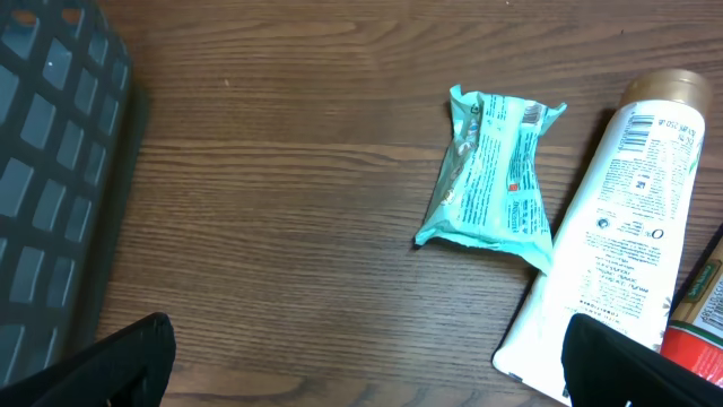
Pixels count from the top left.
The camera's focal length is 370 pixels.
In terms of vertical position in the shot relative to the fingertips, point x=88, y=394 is further down.
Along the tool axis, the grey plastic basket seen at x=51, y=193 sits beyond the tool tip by 10cm.
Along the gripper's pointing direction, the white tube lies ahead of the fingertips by 11cm.
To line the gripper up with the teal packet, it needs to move 8cm right.
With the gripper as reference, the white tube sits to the right.
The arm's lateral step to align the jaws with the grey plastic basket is 16cm left.
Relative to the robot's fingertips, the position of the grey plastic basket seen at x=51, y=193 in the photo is higher.
